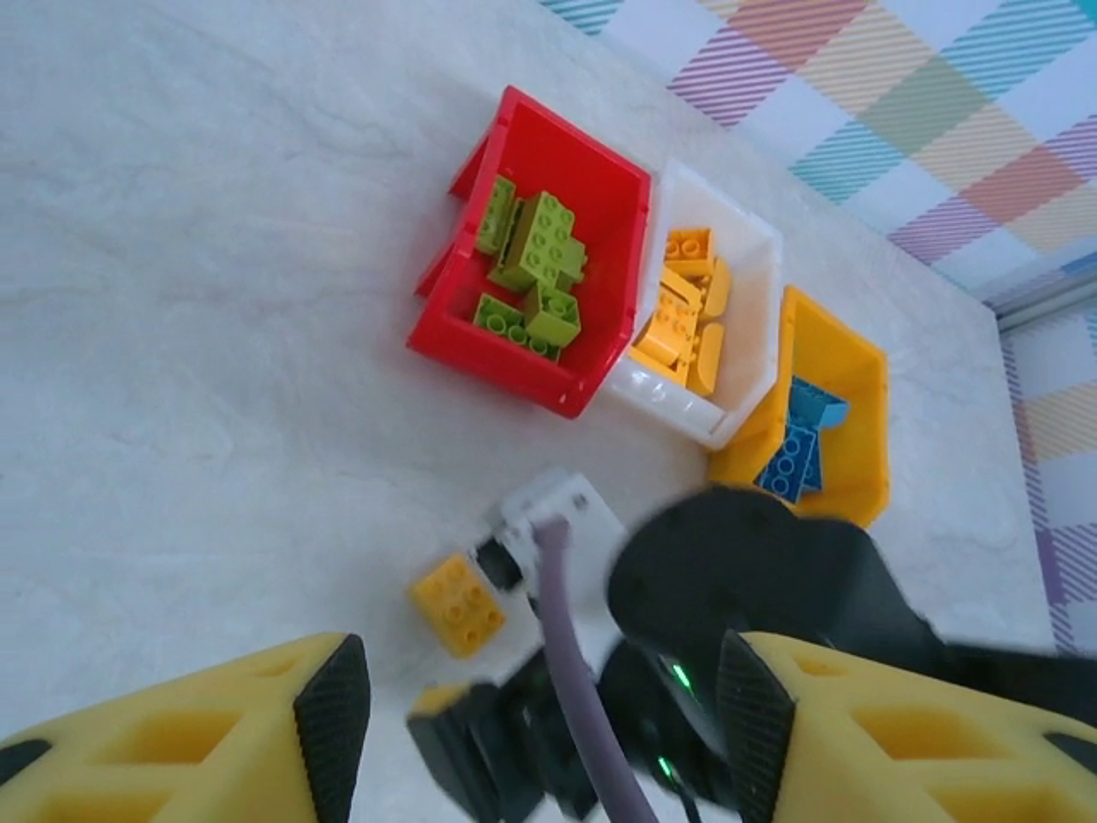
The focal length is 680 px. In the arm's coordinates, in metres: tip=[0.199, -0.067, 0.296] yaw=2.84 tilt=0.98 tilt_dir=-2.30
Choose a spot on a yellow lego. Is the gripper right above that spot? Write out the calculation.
Yellow lego: at (455, 600)
Going straight down, the gripper lands at: (229, 689)
Offset right in the picture ≈ 0.105 m
Offset up in the picture ≈ 0.045 m
Picture right, in the arm's axes = (cos(yaw), sin(yaw)) = (cos(2.84), sin(2.84)) = (-0.955, 0.297)
Picture up, in the arm's axes = (-sin(yaw), cos(yaw)) = (-0.297, -0.955)
Move = offset right × picture right + offset up × picture up = 0.105 × (-0.955, 0.297) + 0.045 × (-0.297, -0.955) = (-0.114, -0.012) m
New position = tip + move = (0.199, -0.067) + (-0.114, -0.012) = (0.085, -0.079) m
Distance to move = √((-0.114)² + (-0.012)²) = 0.115 m
Lined up (within 0.02 m)? 0.115 ≥ 0.02, so no
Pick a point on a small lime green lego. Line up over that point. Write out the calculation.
Small lime green lego: at (551, 307)
Going straight down, the gripper lands at: (229, 689)
Offset right in the picture ≈ 0.150 m
Offset up in the picture ≈ 0.227 m
Picture right, in the arm's axes = (cos(yaw), sin(yaw)) = (cos(2.84), sin(2.84)) = (-0.955, 0.297)
Picture up, in the arm's axes = (-sin(yaw), cos(yaw)) = (-0.297, -0.955)
Move = offset right × picture right + offset up × picture up = 0.150 × (-0.955, 0.297) + 0.227 × (-0.297, -0.955) = (-0.211, -0.172) m
New position = tip + move = (0.199, -0.067) + (-0.211, -0.172) = (-0.012, -0.239) m
Distance to move = √((-0.211)² + (-0.172)²) = 0.272 m
Lined up before moving (within 0.02 m)? 0.272 ≥ 0.02, so no
